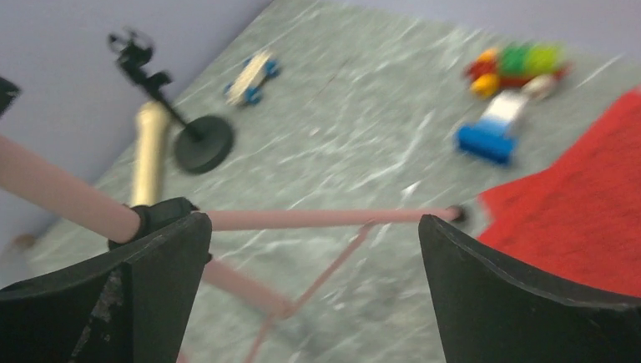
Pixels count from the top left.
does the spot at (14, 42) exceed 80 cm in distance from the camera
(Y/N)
N
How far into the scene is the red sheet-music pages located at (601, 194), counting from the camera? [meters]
about 0.371 m
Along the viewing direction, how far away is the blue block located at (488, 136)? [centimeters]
about 41.4 cm
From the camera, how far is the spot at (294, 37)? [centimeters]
about 68.7 cm
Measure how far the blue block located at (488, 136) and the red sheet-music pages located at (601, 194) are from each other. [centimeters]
about 12.7 cm
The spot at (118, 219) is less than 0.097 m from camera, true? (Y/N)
N
